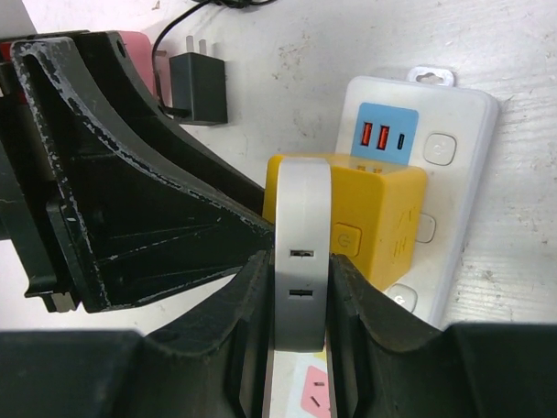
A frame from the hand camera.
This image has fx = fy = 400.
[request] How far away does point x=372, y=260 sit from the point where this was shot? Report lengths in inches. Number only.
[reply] 6.5
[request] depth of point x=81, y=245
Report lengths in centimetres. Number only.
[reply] 14.9
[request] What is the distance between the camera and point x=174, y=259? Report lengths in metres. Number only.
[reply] 0.172
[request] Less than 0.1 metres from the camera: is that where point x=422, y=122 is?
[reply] Nope.
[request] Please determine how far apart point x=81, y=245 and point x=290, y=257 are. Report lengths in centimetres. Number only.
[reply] 8.1
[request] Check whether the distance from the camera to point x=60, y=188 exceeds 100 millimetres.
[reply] Yep.
